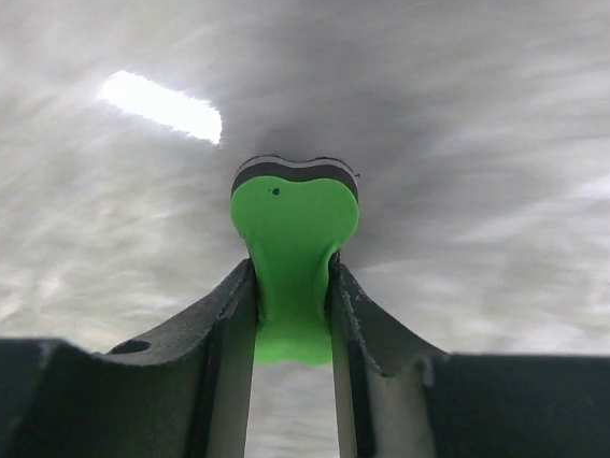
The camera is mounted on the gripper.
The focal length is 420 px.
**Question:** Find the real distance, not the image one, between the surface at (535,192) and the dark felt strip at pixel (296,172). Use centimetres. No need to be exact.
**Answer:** 10

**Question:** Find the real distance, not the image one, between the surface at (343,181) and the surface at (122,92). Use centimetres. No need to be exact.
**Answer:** 8

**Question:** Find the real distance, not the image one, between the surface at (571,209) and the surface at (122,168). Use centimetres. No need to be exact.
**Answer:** 17

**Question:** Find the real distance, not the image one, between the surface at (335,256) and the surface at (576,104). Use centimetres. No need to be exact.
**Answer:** 10

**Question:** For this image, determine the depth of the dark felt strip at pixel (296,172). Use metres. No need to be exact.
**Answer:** 0.12

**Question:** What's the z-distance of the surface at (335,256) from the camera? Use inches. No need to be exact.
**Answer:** 5

